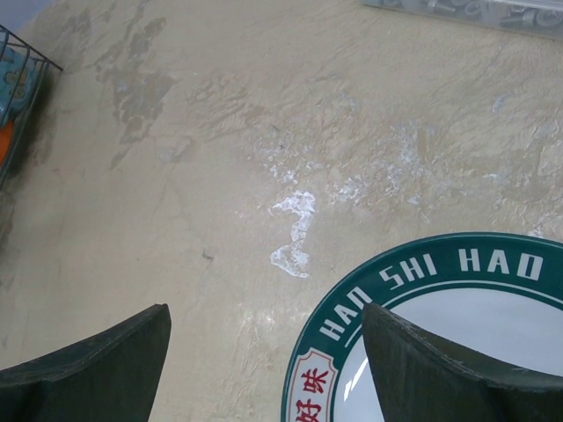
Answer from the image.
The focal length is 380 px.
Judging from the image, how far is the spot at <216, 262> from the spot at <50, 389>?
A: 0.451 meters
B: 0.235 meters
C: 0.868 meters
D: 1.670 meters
B: 0.235 meters
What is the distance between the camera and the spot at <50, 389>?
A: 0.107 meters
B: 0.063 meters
B: 0.063 meters
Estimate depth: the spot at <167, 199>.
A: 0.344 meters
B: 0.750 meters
A: 0.344 meters
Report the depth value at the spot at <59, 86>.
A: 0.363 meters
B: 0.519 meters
B: 0.519 meters
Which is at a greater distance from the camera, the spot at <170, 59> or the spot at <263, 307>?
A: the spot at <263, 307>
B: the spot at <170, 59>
B: the spot at <170, 59>
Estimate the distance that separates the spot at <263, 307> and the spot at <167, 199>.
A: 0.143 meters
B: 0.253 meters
A: 0.143 meters
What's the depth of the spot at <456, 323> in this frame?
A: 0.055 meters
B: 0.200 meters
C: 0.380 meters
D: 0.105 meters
B: 0.200 meters
